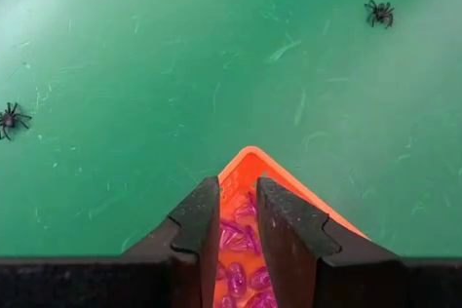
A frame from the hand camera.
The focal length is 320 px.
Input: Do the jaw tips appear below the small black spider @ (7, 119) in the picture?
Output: yes
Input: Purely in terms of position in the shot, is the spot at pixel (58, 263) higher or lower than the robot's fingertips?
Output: lower
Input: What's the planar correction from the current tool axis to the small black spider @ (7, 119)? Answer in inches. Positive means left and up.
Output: [7.3, -0.9]
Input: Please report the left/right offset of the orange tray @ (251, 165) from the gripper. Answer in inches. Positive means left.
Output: -0.7
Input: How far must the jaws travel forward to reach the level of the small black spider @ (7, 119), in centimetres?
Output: 16.1
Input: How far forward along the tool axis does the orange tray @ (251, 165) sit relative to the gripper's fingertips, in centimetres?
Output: 9.9
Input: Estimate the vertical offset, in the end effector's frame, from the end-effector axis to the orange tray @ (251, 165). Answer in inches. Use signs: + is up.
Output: -1.5
